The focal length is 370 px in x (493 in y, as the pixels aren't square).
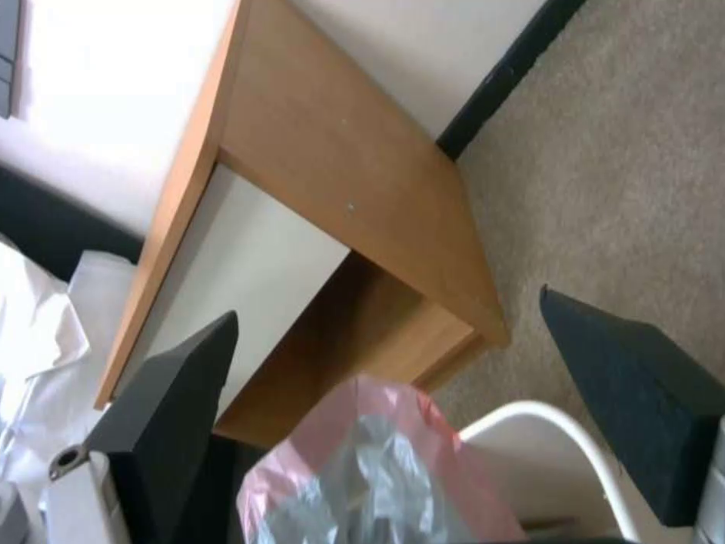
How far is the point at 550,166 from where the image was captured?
56.8 cm

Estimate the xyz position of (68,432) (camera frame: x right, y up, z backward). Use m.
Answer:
(-0.431, -0.177, -0.540)

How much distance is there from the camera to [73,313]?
0.60 meters

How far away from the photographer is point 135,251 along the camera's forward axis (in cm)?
76.6

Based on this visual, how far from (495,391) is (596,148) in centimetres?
29.2

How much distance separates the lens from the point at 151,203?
2.398 ft

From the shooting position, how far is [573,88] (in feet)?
1.87

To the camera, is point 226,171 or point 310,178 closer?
point 226,171

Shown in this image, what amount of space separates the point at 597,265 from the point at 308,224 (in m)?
0.37

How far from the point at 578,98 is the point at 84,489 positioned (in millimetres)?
661

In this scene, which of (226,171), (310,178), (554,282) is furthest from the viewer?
(554,282)

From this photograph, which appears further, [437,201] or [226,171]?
[437,201]

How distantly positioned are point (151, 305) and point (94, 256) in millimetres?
426

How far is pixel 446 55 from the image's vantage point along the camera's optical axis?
2.050 ft

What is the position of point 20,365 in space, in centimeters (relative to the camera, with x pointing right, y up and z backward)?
(-53.0, -10.8, -57.2)

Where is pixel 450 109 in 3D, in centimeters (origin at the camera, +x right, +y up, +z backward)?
(16.2, 22.2, -68.3)

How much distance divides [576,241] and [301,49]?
420 mm

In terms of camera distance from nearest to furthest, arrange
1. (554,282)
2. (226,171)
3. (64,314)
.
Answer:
(226,171)
(554,282)
(64,314)

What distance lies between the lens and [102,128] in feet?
2.08

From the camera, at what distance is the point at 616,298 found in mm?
449

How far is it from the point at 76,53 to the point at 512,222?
0.70 meters

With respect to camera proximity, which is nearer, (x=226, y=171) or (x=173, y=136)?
(x=226, y=171)

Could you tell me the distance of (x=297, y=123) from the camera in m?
0.41
